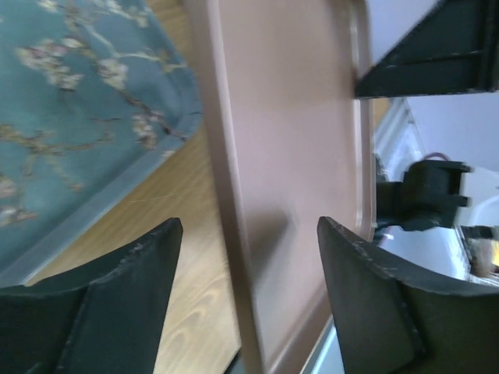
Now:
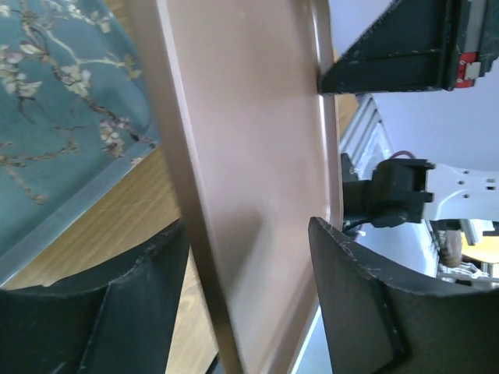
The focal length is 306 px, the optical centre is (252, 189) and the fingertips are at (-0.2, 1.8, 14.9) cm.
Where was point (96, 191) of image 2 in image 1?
[129, 182]
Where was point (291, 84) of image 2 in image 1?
[328, 88]
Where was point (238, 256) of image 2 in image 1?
[262, 253]
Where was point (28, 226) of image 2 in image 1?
[64, 213]
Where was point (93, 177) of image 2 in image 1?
[127, 168]
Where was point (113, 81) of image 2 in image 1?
[148, 75]
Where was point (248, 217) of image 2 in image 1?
[275, 216]
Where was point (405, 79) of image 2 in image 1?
[443, 82]
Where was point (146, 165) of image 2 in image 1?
[177, 158]
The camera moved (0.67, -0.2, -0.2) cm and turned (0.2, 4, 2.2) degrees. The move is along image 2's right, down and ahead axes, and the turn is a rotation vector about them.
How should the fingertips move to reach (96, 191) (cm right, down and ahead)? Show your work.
Match in image 1: (129, 182)
Lens distortion: small
Without the rotation = (129, 182) rotated by (-0.2, -4, -2.2) degrees = (103, 188)
Disparity in x = 103 − 96 = 7 px, too small to triangulate
Estimated depth ≈ 24.2 cm
Right of the camera ≈ -12.5 cm
Down from the camera ≈ 0.2 cm
Offset = (right, down, depth) − fingertips = (-12.5, 0.2, 24.2) − (-0.2, 1.8, 14.9) = (-12.3, -1.6, 9.3) cm
Between the fingers? no
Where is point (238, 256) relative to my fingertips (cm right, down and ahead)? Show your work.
Match in image 1: (262, 253)
Lens distortion: small
Without the rotation = (262, 253) rotated by (-0.2, -4, -2.2) degrees = (243, 254)
Disparity in x = 243 − 238 = 5 px, too small to triangulate
Estimated depth ≈ 13.1 cm
Right of the camera = (x − centre x) × depth / focal length = (238 − 252) × 13.1 / 306 = -0.6 cm
Down from the camera = (y − centre y) × depth / focal length = (256 − 189) × 13.1 / 306 = 2.9 cm
Offset = (right, down, depth) − fingertips = (-0.6, 2.9, 13.1) − (-0.2, 1.8, 14.9) = (-0.4, 1.1, -1.8) cm
Between the fingers? yes
